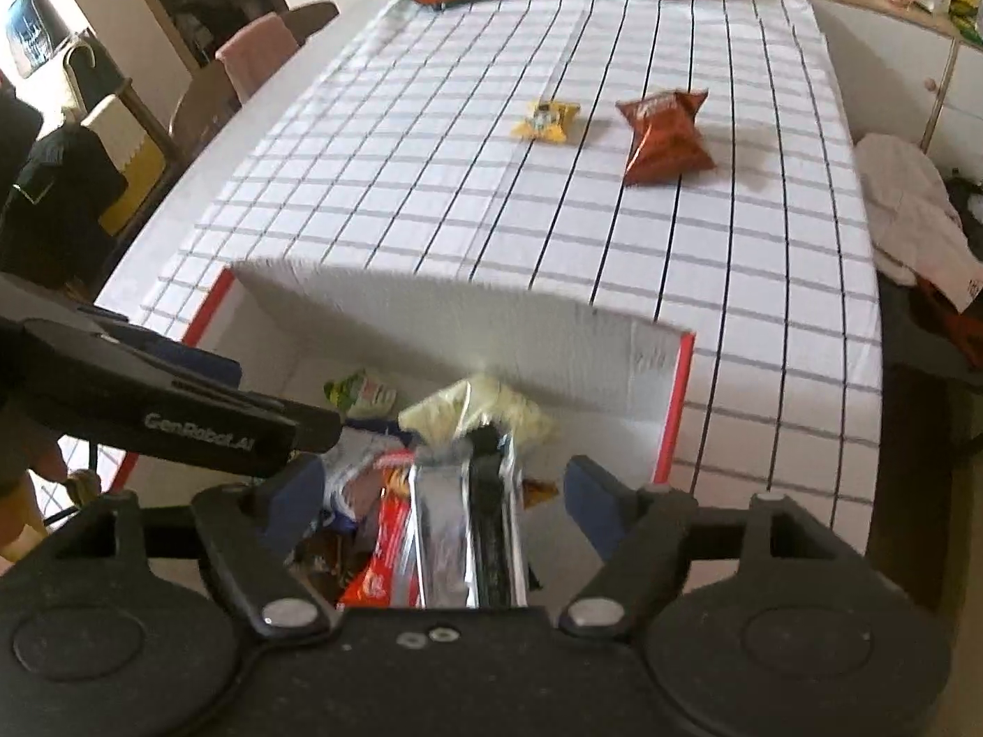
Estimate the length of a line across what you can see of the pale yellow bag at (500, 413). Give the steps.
True span: about 8.2 cm
Edges: (408, 406), (552, 417)
Apparent span = sqrt((552 - 408)^2 + (417 - 406)^2) = 144 px
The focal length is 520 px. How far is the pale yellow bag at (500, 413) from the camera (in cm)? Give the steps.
Depth = focal length * true span / apparent span = 520 * 8.2 / 144 = 29.6 cm
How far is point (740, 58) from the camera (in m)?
0.466
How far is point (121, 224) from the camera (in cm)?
169.9
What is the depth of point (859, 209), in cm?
32.6
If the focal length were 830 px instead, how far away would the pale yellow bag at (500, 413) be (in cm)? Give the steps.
Depth = focal length * true span / apparent span = 830 * 8.2 / 144 = 47.3 cm
